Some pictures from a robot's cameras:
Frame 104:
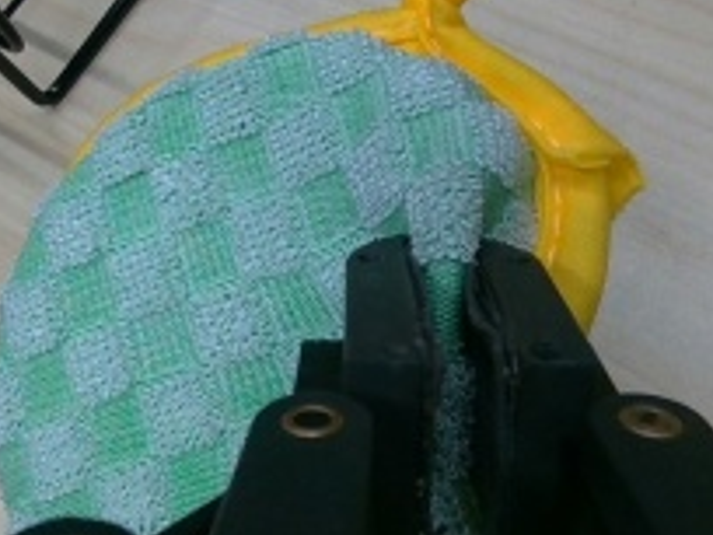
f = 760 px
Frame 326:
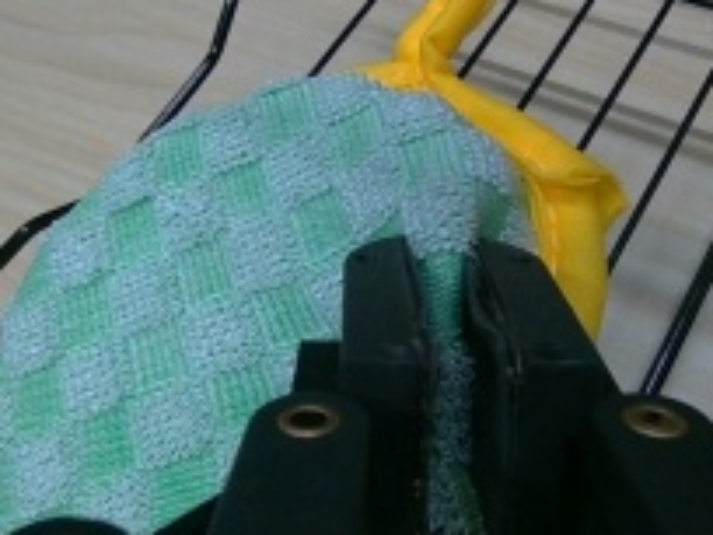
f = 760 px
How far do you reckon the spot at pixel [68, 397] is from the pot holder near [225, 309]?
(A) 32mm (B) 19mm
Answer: (A)
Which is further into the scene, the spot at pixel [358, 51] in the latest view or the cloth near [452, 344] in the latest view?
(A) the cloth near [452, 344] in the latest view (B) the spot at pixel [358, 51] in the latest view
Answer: (B)
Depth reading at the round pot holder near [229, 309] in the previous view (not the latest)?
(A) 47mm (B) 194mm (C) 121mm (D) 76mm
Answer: (C)
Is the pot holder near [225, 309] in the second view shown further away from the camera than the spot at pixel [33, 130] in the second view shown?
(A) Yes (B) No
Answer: (B)
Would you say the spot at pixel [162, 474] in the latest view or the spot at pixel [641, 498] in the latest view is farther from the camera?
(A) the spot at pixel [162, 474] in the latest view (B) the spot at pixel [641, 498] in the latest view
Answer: (A)
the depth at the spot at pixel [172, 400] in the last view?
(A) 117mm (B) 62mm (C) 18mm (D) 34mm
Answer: (A)
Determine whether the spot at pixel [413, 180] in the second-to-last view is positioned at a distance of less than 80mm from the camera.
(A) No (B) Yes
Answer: (A)
